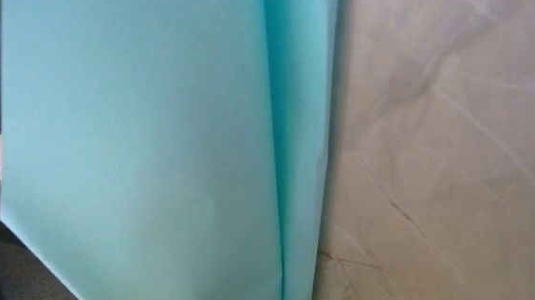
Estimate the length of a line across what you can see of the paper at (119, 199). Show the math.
Actual size ≈ 7.3 cm
Opposite edges: (1, 199), (320, 200)
Size in pixels = √((320 − 1)² + (200 − 199)²) = 319 px
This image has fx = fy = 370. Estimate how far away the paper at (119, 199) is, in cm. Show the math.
Depth = focal length × actual size / size in pixels = 370 × 7.3 / 319 = 8.5 cm
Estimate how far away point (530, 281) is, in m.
0.052
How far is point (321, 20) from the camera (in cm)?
6.8
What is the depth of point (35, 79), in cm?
8.0
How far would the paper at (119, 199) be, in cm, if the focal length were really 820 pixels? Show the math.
Depth = focal length × actual size / size in pixels = 820 × 7.3 / 319 = 18.8 cm
